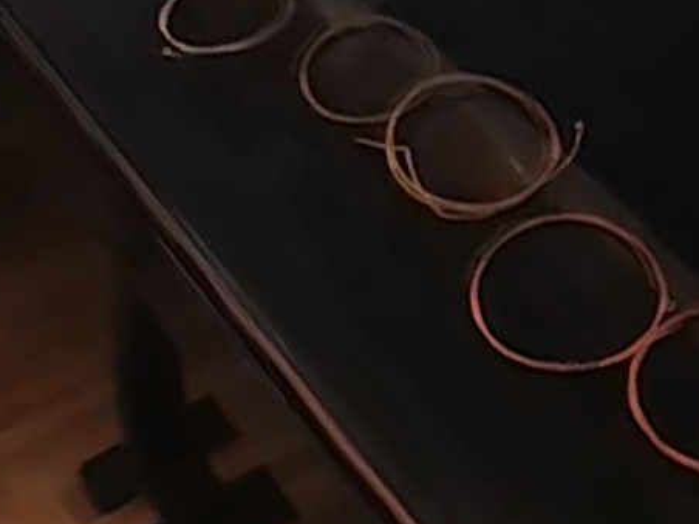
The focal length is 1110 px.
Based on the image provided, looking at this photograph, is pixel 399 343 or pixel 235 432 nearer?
pixel 399 343

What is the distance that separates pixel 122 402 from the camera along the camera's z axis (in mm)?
1261

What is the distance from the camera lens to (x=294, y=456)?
1.311 metres

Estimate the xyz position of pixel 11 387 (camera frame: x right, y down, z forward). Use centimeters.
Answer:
(-42.5, 15.8, 140.2)

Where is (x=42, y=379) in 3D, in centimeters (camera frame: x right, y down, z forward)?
(-38.7, 14.8, 140.4)

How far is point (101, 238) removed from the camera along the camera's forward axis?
1.499m

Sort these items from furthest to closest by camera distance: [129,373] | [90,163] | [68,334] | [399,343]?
[90,163], [68,334], [129,373], [399,343]

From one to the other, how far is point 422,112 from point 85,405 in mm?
972

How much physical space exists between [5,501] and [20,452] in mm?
73

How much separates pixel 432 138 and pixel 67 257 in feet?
3.617

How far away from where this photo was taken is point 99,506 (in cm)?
125.6

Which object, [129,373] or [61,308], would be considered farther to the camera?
[61,308]

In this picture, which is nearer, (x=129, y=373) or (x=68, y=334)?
(x=129, y=373)

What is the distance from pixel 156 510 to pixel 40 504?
13.0 centimetres

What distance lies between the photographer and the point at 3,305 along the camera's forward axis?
1.491 meters

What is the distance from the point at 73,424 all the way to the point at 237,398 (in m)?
0.212

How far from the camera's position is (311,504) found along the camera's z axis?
4.200 feet

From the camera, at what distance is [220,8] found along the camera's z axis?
22.21 inches

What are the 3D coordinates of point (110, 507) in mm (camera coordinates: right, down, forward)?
(-272, 280, 1259)

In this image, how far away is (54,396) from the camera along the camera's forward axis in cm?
138.4

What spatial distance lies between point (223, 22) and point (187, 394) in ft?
2.548

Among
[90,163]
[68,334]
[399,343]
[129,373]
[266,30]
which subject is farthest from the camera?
[90,163]

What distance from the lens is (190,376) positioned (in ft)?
4.176
